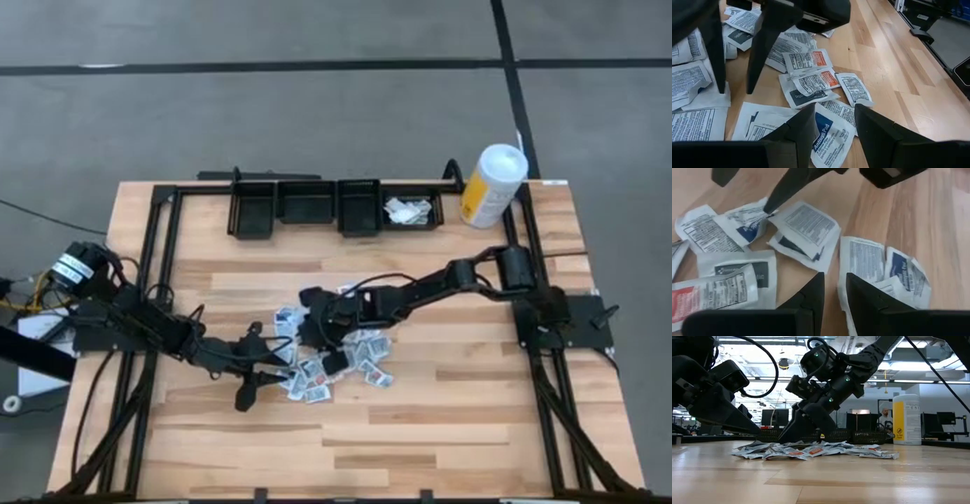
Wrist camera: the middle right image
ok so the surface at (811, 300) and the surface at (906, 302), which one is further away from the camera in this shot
The surface at (906, 302)

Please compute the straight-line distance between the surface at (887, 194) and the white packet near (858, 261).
10.9 cm

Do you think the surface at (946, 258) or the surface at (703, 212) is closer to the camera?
The surface at (703, 212)

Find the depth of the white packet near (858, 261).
13.3 cm

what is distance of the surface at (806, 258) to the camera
11.8 cm

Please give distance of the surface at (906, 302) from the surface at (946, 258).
8.2 cm

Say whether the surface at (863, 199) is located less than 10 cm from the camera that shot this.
No

